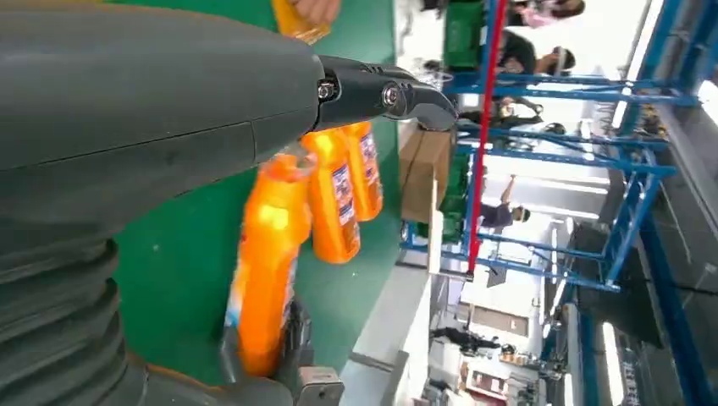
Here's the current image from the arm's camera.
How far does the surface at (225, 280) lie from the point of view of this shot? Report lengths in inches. about 18.7 inches
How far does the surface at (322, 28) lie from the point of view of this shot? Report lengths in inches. about 22.1 inches
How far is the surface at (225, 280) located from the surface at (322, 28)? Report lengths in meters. about 0.402 meters
